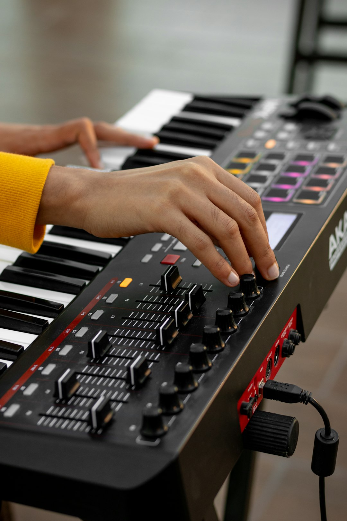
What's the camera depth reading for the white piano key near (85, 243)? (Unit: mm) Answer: 941
